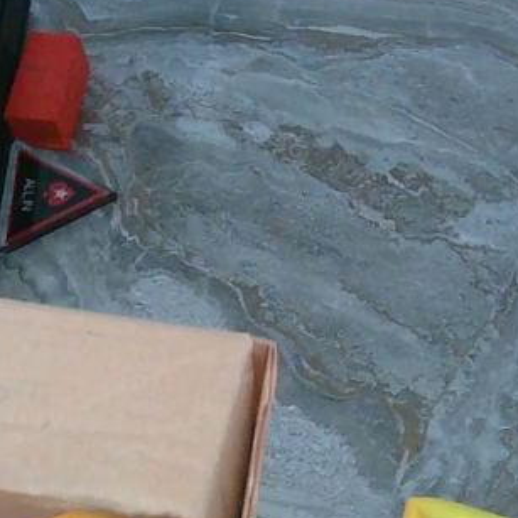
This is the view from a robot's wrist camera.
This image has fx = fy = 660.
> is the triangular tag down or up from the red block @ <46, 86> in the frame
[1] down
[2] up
1
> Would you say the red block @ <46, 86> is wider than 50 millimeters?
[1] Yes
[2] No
2
